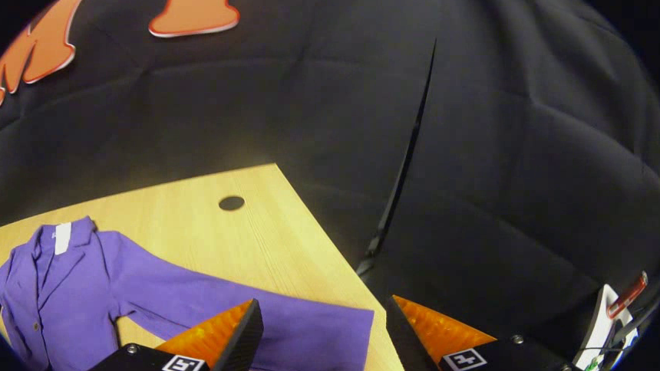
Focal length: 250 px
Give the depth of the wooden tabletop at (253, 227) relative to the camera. Approximately 17.1 inches.
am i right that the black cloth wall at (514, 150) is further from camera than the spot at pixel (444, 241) No.
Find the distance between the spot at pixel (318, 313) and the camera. Approximately 11.0 inches.
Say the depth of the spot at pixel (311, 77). Approximately 19.2 inches.
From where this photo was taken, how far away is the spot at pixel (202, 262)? Approximately 13.2 inches.
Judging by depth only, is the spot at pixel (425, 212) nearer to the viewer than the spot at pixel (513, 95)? No.
